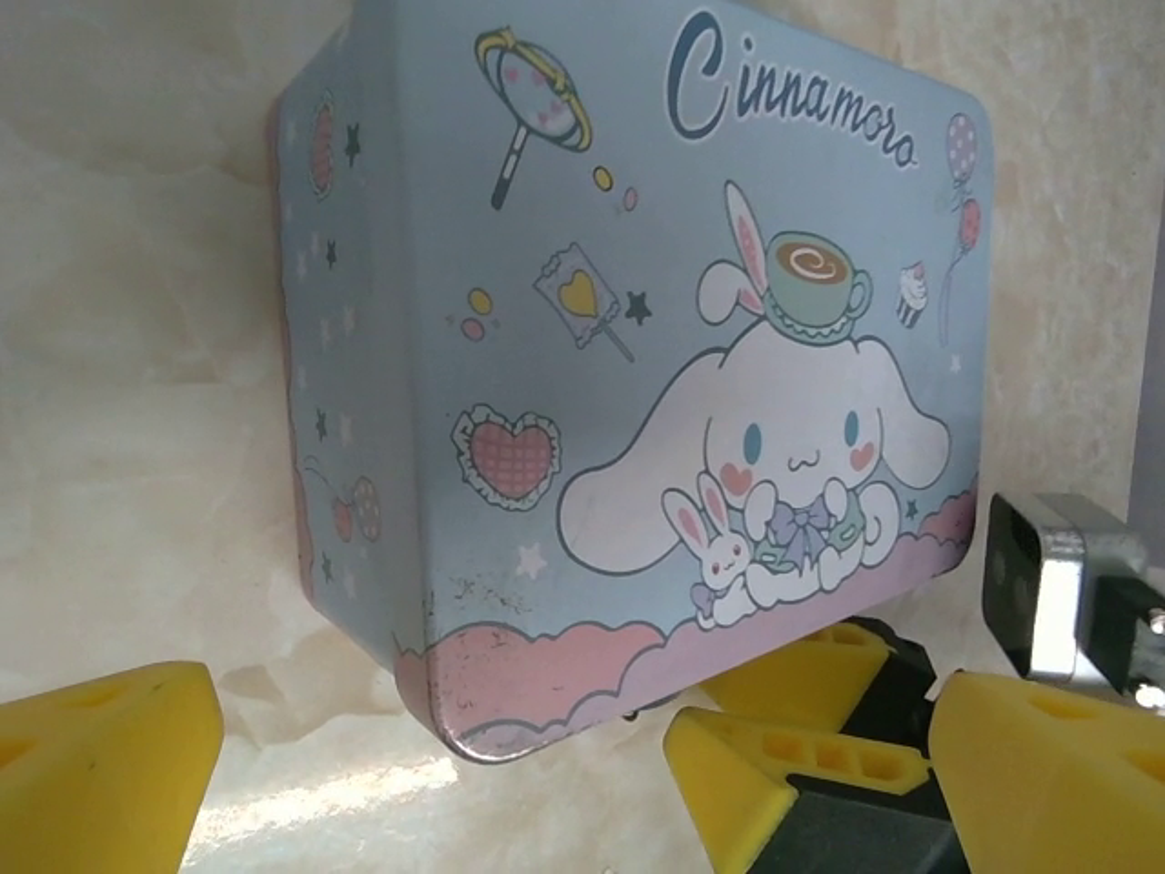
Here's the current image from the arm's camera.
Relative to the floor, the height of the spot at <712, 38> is 3 in.
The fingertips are 4 in off the floor.
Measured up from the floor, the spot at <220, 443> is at 0 in.
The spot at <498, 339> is 3 in above the floor.
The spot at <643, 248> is 3 in above the floor.
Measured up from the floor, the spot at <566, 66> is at 3 in.
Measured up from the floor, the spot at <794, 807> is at 3 in.
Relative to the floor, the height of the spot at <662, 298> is 3 in.
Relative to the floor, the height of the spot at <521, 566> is 3 in.
